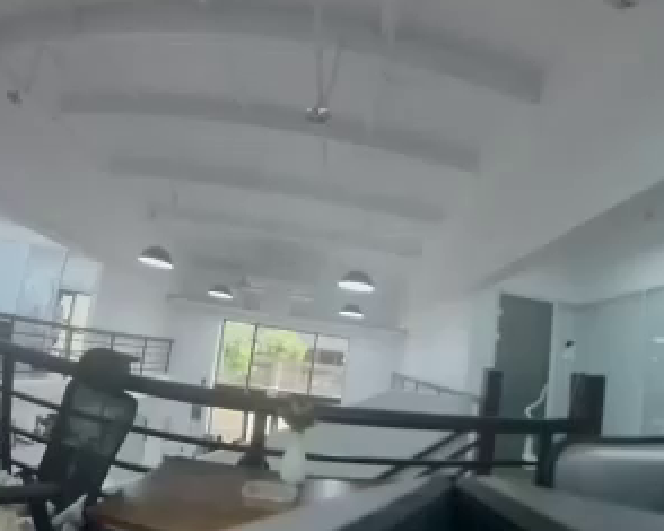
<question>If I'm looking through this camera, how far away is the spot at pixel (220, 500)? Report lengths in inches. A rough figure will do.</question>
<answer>39 inches</answer>
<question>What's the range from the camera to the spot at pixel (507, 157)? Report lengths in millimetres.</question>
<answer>3154 millimetres</answer>
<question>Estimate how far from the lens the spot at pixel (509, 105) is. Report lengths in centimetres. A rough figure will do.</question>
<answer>308 centimetres</answer>
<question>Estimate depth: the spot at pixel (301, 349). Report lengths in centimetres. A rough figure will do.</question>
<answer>804 centimetres</answer>
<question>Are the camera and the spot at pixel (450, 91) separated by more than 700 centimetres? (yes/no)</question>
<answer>no</answer>
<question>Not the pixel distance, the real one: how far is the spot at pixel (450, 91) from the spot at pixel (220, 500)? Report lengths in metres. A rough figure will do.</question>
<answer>3.69 metres</answer>
